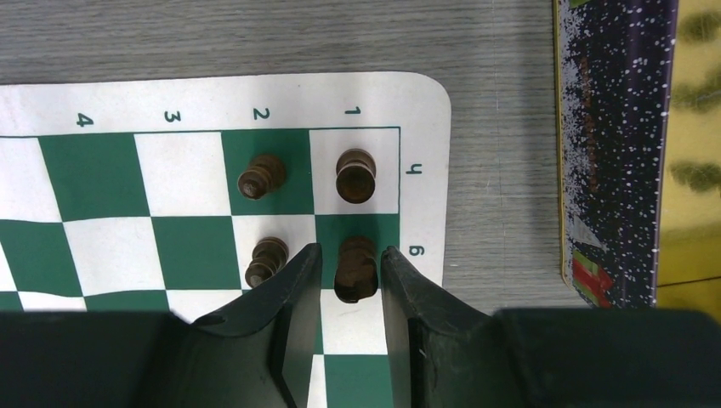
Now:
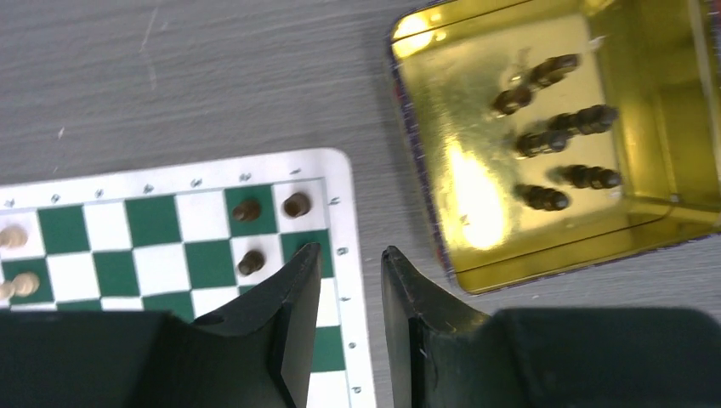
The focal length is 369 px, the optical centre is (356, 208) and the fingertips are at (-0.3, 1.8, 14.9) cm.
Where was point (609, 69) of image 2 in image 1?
out of view
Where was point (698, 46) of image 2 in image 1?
out of view
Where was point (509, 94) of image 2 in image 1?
out of view
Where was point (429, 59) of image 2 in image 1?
out of view
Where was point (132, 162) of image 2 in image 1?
[49, 69]
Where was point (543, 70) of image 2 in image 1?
out of view
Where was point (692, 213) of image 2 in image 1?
out of view
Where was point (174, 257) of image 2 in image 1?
[137, 240]
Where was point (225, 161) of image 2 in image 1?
[224, 82]
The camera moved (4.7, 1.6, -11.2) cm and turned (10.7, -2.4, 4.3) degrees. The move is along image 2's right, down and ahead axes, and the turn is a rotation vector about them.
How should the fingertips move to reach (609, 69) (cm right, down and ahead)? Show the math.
In image 1: out of view, so can't triangulate
Depth ≈ 24.8 cm
Right of the camera ≈ 17.3 cm
Down from the camera ≈ -9.5 cm
From the fingertips = (right, down, depth) − fingertips = (17.3, -9.5, 24.8) − (-0.3, 1.8, 14.9) = (17.6, -11.3, 9.9) cm
Is that point where the fingertips would close? no
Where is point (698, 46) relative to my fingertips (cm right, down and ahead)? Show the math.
In image 1: out of view, so can't triangulate
Depth ≈ 20.9 cm
Right of the camera ≈ 19.6 cm
Down from the camera ≈ -9.3 cm
From the fingertips = (right, down, depth) − fingertips = (19.6, -9.3, 20.9) − (-0.3, 1.8, 14.9) = (19.9, -11.1, 6.0) cm
Is that point where the fingertips would close? no
